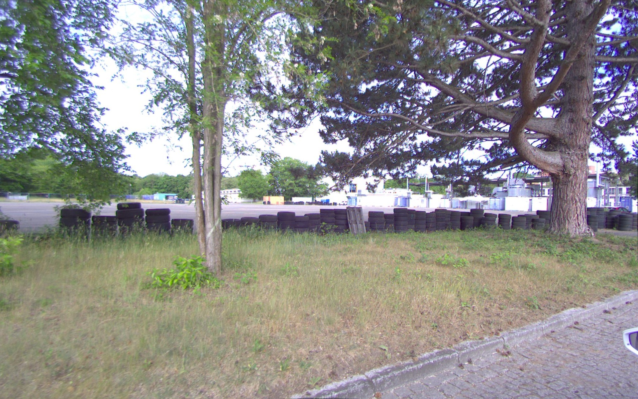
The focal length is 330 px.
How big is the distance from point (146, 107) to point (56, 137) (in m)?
2.58

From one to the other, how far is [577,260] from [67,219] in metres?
11.6

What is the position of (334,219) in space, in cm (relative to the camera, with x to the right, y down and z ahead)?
(51, 67, 1278)

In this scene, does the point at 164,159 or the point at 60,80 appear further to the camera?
the point at 164,159

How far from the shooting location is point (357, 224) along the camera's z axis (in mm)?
12858

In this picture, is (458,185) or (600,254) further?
(458,185)

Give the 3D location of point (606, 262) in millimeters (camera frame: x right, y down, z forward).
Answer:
(6296, 1281, 7227)

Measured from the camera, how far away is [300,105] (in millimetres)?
2923

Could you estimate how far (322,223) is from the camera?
12.3m

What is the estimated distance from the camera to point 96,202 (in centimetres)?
782

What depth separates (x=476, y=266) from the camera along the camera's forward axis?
20.0 ft

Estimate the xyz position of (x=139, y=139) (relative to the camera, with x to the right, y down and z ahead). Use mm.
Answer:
(-3320, -1089, 5968)

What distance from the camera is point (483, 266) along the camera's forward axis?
602cm

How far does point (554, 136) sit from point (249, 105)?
1151 centimetres

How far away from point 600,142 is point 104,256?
18.2 meters

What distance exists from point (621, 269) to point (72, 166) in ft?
40.6

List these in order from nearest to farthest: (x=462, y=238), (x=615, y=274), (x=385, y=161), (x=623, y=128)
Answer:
(x=615, y=274)
(x=462, y=238)
(x=385, y=161)
(x=623, y=128)

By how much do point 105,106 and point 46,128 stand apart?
247 centimetres

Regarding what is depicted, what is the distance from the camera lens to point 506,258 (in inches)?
248

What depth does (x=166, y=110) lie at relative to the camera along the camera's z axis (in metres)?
5.86

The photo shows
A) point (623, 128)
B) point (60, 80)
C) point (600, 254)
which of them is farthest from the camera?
point (623, 128)

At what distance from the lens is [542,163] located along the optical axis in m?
10.6

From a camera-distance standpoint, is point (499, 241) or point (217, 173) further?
point (499, 241)
